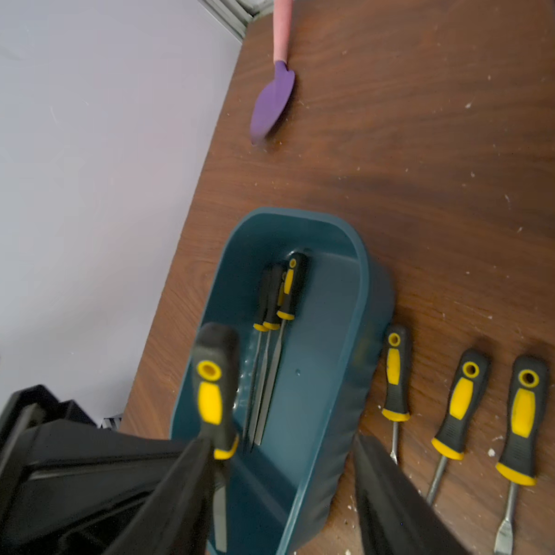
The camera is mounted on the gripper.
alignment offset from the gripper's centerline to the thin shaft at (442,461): right 103 mm, then down 91 mm
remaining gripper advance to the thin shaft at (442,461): 64 mm
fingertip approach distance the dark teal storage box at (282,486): 106 mm
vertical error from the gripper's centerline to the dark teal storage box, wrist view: down 184 mm
